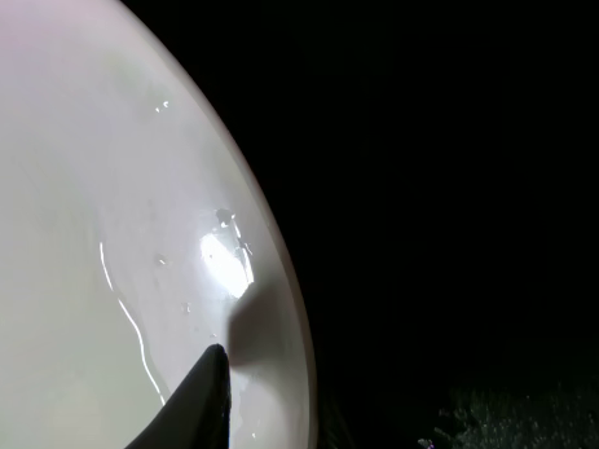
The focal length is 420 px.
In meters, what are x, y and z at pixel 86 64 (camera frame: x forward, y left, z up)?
(0.095, 0.051, 0.038)

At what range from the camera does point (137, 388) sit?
11.6 cm

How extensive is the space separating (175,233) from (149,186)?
13 mm

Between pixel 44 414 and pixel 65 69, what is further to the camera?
pixel 44 414

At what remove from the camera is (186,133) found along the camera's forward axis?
0.094 metres

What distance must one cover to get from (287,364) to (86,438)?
79 millimetres

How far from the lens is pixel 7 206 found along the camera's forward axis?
0.370ft

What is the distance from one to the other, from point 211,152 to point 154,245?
0.030 meters

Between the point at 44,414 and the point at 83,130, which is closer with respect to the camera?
the point at 83,130

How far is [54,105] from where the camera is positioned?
101mm

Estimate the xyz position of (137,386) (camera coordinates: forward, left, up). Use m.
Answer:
(0.116, 0.047, -0.046)

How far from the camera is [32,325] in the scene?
121 millimetres

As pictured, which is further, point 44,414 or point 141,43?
point 44,414

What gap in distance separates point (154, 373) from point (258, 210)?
0.192 ft

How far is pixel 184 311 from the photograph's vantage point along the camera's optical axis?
106 millimetres

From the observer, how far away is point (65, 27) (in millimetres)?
93

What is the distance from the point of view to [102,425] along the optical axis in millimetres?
123

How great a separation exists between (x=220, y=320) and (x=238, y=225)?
0.025 meters

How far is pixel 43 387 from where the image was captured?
126mm

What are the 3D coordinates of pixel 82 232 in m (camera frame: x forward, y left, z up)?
(0.110, 0.060, -0.002)
